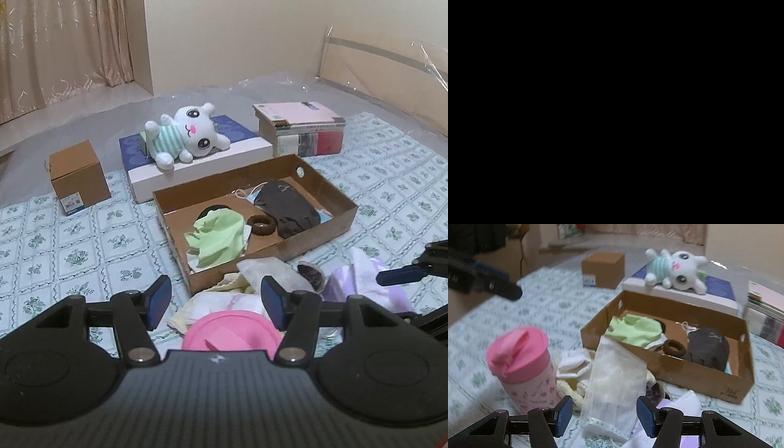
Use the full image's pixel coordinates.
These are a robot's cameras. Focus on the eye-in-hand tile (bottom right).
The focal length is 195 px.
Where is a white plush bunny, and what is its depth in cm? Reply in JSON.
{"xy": [677, 271], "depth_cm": 48.0}
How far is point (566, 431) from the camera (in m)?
0.284
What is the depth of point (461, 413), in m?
0.298
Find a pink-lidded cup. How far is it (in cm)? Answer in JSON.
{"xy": [524, 366], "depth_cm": 21.5}
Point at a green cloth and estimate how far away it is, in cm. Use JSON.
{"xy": [634, 329], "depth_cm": 41.1}
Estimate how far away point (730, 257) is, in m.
1.004
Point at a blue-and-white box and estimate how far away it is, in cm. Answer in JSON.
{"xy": [716, 288], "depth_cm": 54.6}
